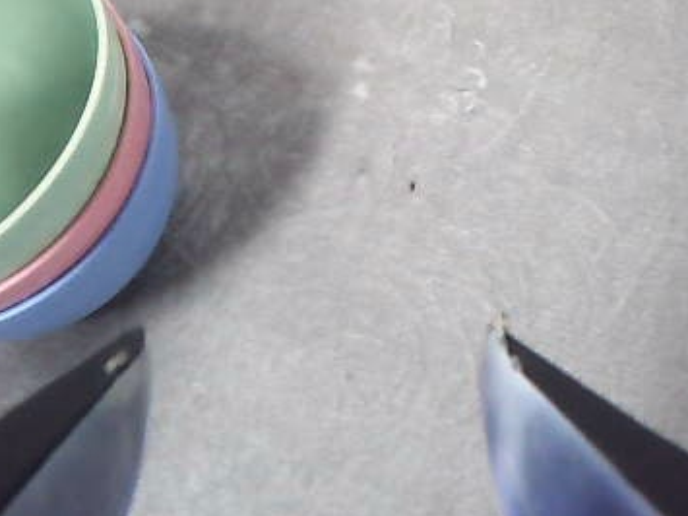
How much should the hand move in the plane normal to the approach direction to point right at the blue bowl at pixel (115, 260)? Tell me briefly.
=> It's 7.4 centimetres to the left and 7.2 centimetres down.
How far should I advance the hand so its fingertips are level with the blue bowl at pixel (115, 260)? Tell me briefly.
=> I'd say 17.5 centimetres.
